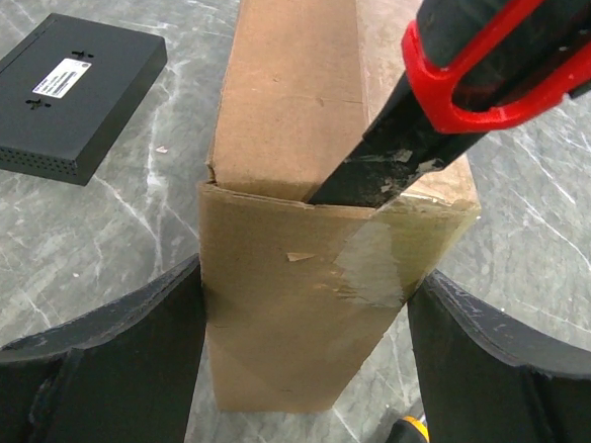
- closest to claw, the white label at pixel (70, 70) or the screwdriver at pixel (412, 426): The screwdriver
- remaining gripper advance to the small black box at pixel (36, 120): 155 mm
